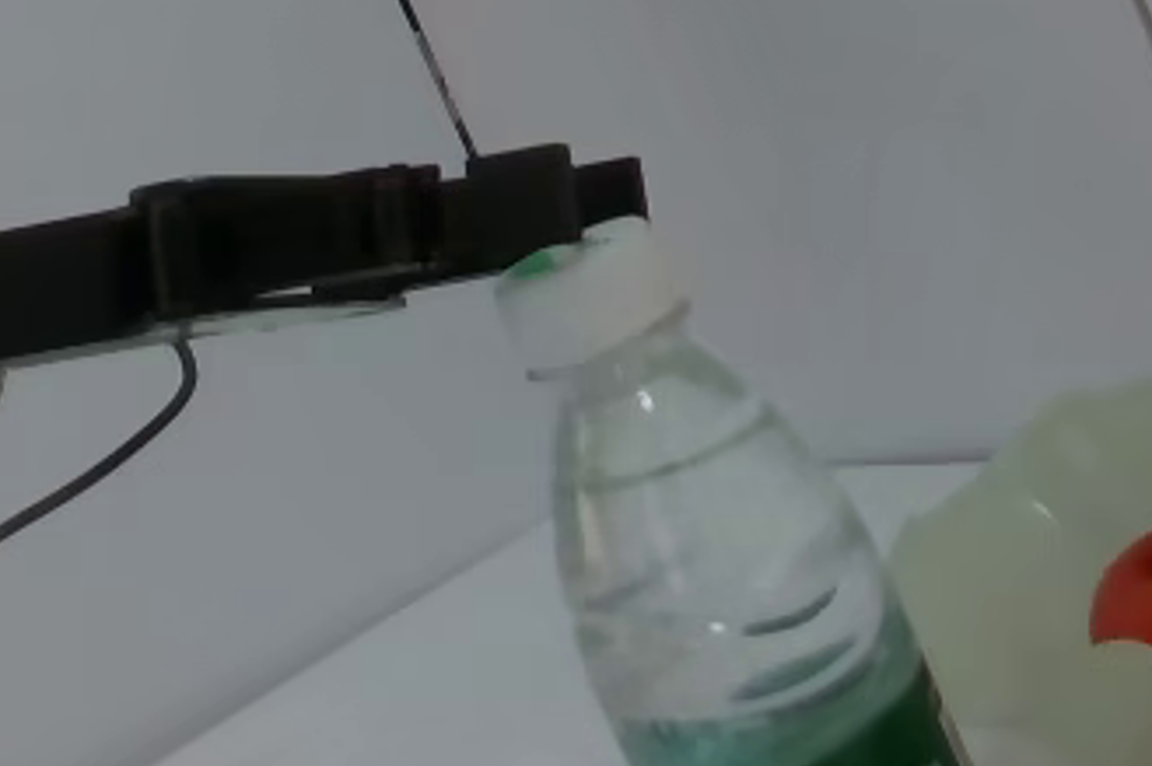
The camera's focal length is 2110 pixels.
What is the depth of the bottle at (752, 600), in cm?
39.7
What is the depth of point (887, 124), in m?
0.77
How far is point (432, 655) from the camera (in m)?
0.85
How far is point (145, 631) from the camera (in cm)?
91.4
